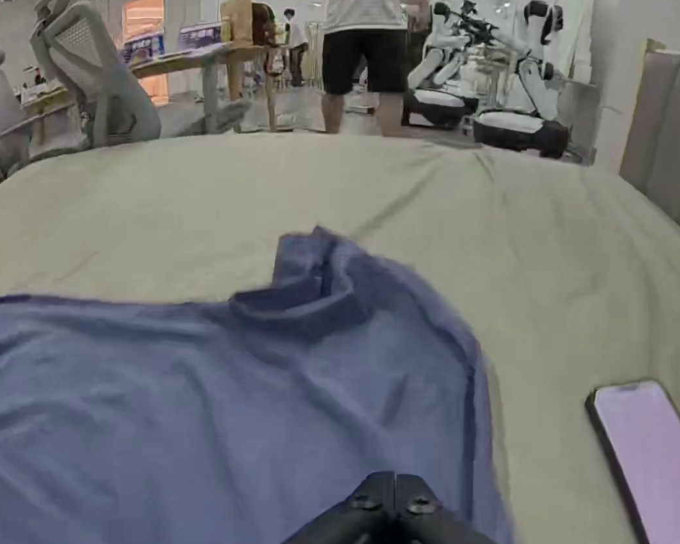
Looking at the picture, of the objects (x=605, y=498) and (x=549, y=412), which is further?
(x=549, y=412)

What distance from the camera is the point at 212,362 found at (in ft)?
0.865

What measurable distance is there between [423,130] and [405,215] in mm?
3057

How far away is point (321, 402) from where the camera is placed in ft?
0.754

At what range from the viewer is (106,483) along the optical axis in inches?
7.11

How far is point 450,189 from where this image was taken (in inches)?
22.02

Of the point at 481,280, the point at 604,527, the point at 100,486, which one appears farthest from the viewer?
the point at 481,280

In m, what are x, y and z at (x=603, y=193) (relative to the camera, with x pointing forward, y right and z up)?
(0.589, 0.503, 0.170)

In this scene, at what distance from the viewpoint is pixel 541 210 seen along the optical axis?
1.639 feet

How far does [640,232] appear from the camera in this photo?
450 mm

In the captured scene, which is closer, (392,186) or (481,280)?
(481,280)

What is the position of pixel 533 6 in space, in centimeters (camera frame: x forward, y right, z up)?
(184.0, 117.8, 183.8)

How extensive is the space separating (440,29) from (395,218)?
10.570 ft

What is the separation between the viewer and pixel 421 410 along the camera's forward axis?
8.75 inches

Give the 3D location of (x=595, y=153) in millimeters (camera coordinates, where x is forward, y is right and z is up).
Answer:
(2237, 1862, 956)

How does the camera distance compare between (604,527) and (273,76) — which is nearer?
(604,527)

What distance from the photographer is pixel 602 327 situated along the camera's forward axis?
28.1cm

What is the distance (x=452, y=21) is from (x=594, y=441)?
353.9 centimetres

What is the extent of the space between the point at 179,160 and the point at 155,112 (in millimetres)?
458

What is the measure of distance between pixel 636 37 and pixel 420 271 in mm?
2875

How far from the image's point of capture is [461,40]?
108.54 inches

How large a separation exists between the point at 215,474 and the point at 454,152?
75.4cm

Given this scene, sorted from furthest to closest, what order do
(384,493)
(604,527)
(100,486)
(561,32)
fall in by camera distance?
1. (561,32)
2. (100,486)
3. (604,527)
4. (384,493)
